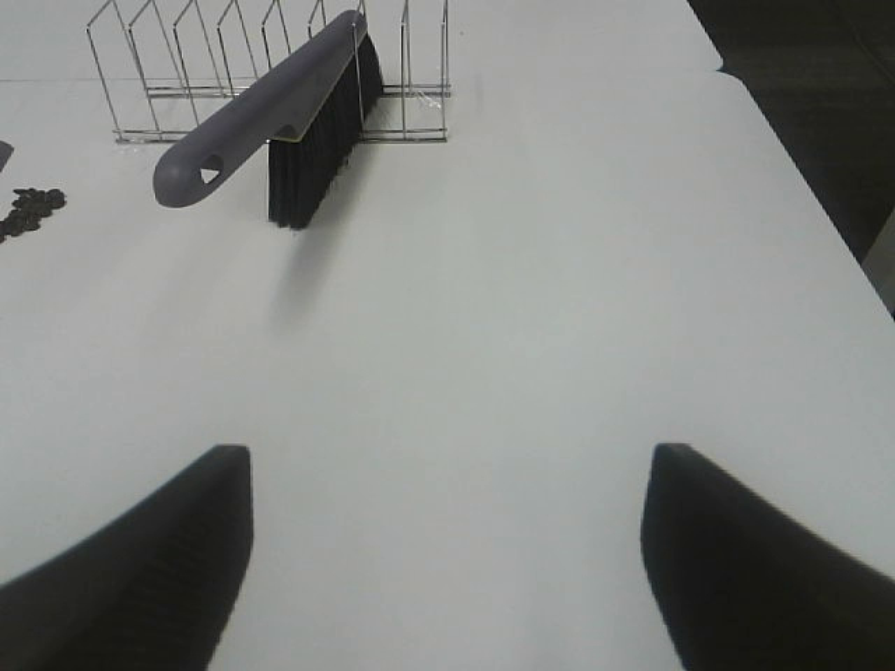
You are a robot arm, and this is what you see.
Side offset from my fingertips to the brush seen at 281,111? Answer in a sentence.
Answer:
For the fingers to line up with the brush seen at 281,111, the hand should shift 4.0 in to the left.
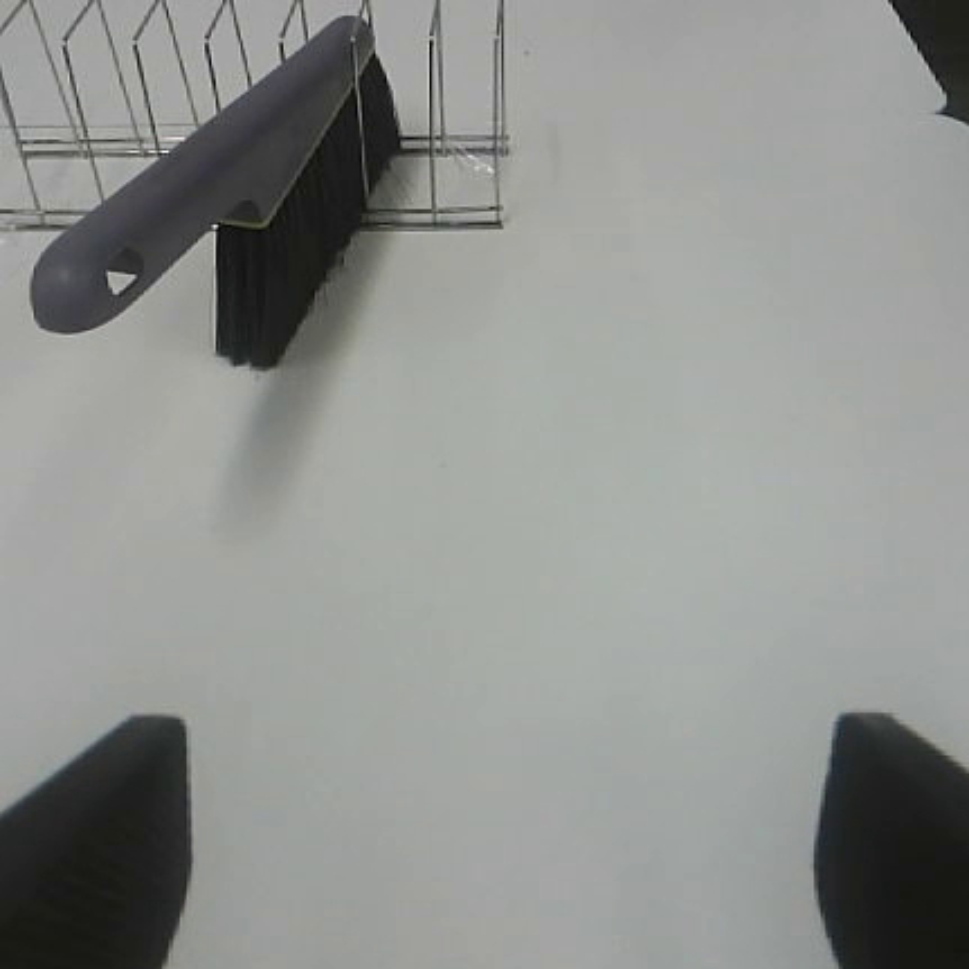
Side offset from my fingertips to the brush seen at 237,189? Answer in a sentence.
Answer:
For the fingers to line up with the brush seen at 237,189, the hand should shift 4.0 in to the left.
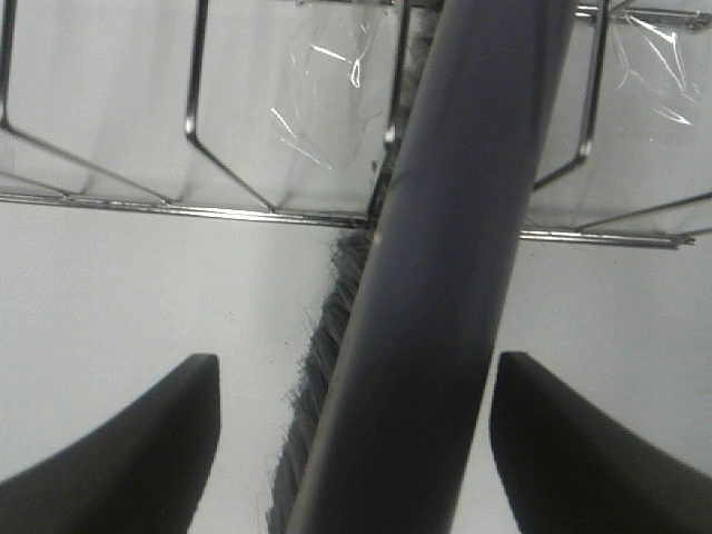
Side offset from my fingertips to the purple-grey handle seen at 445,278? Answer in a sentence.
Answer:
For the fingers to line up with the purple-grey handle seen at 445,278, the hand should shift 0.7 in to the right.
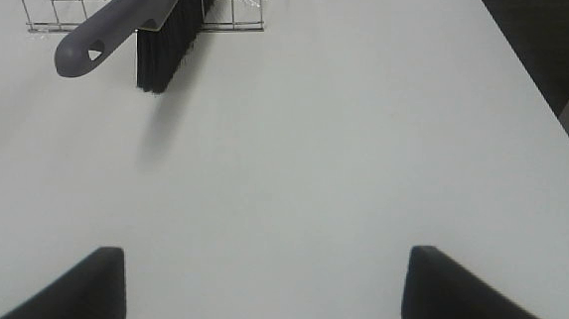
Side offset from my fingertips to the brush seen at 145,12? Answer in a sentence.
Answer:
For the fingers to line up with the brush seen at 145,12, the hand should shift 4.0 in to the left.
